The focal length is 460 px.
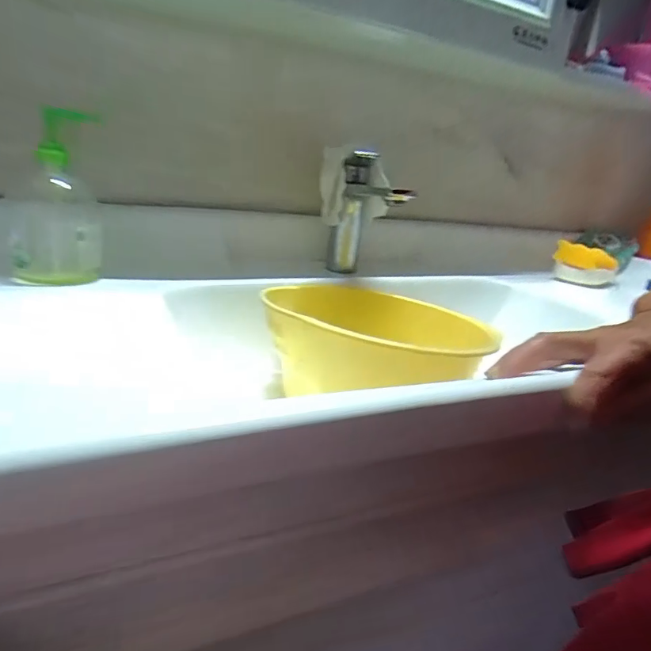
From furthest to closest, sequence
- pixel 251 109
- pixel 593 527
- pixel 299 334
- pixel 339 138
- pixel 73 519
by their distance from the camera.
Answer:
pixel 339 138
pixel 251 109
pixel 299 334
pixel 593 527
pixel 73 519

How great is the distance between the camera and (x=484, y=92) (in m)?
0.719

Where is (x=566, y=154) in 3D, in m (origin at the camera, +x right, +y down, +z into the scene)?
(0.454, -0.322, 0.859)

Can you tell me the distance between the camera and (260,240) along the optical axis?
635 mm

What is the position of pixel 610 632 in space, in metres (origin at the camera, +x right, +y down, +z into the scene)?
(0.155, 0.167, 0.249)

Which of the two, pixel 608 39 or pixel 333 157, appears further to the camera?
pixel 608 39

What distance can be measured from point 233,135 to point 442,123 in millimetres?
342

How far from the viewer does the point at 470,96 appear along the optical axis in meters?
0.715

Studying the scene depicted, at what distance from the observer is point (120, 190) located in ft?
1.931

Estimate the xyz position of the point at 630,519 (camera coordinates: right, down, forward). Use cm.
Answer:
(18.6, 11.9, 27.9)

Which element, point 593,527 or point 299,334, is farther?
point 299,334

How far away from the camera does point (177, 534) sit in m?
0.257

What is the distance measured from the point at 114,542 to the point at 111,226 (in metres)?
0.417

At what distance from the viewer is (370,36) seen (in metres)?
0.559

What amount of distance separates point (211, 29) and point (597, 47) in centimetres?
75.4

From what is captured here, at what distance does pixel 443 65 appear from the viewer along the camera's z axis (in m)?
0.637

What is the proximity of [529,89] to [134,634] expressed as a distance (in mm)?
864

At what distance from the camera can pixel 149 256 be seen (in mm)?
582

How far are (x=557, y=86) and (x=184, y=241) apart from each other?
2.180 ft

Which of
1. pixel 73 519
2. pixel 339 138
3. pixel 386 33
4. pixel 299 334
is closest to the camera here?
pixel 73 519

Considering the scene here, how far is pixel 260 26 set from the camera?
560mm

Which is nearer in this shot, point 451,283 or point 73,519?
point 73,519

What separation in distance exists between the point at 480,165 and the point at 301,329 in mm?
589
